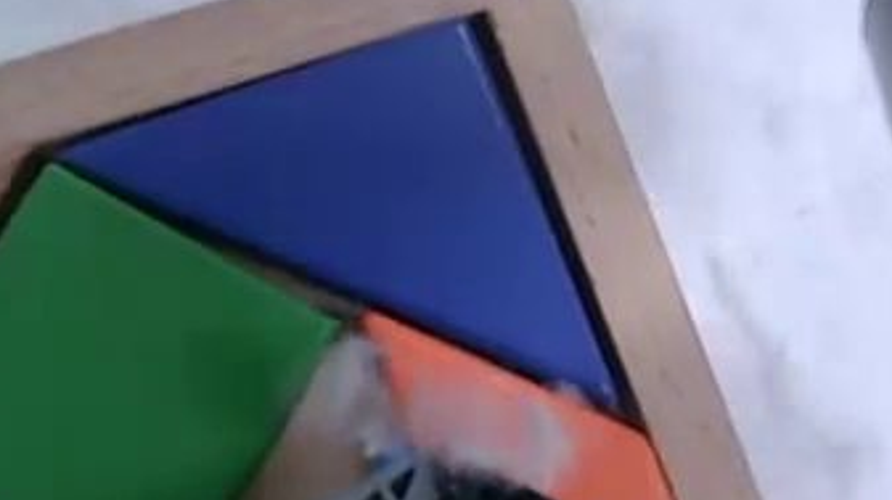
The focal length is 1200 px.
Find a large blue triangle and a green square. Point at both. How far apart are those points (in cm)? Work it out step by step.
Large blue triangle: at (361, 170), depth ≈ 12.2 cm
Green square: at (93, 371), depth ≈ 11.6 cm
Offset in the image plane ≈ 3.2 cm
Depth offset = 12.2 − 11.6 = 0.6 cm
Total distance = √(offset in the image plane² + depth offset²) = √(3.2² + 0.6²) = 3.3 cm
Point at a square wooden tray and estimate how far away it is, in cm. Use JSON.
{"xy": [596, 170], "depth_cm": 12.6}
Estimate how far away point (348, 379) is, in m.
0.120
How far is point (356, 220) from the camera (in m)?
0.121
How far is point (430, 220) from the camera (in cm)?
12.2
